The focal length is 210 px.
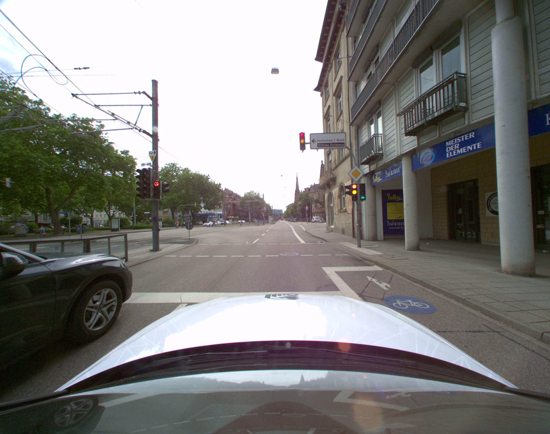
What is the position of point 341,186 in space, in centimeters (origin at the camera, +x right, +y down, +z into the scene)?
(499, -229, 1637)

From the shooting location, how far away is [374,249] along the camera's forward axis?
29.8 feet

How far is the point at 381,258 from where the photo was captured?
6.93 metres

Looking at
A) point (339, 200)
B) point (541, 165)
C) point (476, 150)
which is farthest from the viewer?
point (339, 200)

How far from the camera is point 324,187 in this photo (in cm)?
2223

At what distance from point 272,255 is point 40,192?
163 ft

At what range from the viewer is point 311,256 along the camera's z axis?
26.1 feet

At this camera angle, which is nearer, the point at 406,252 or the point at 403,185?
the point at 406,252

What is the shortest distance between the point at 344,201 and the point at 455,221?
20.9ft

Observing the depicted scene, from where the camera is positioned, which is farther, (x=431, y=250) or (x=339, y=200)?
(x=339, y=200)

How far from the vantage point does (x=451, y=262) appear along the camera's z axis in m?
5.86

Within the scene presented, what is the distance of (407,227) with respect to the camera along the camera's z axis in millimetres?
8481

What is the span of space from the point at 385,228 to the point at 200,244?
11.0m

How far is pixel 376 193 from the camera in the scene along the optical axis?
12.2 meters

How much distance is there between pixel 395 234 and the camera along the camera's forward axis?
1226 cm

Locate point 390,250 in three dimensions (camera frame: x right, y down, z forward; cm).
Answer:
(460, 142, 851)

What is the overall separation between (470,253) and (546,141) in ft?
14.5

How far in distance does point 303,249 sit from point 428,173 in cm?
906

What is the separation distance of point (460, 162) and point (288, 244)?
31.3ft

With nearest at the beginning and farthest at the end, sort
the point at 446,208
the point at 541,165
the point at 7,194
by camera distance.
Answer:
the point at 541,165, the point at 446,208, the point at 7,194

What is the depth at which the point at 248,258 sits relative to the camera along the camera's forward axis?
25.5ft

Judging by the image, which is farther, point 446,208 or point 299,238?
point 299,238

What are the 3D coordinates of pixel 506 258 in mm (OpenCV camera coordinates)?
(5242, 970, 4733)
